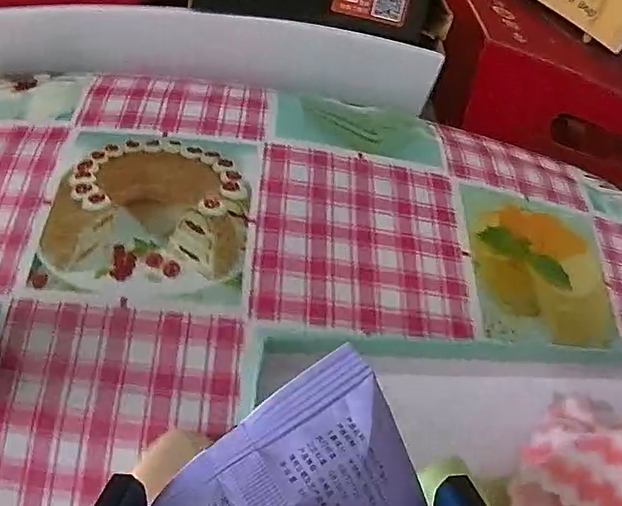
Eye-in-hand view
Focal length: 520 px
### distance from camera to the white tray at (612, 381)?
Approximately 0.269 metres.

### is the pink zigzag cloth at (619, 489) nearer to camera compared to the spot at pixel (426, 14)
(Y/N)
Y.

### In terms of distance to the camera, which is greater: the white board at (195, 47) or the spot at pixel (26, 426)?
The white board at (195, 47).

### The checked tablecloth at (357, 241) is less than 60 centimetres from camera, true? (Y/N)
Y.

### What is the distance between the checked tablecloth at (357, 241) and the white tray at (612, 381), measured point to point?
Approximately 0.175 metres.

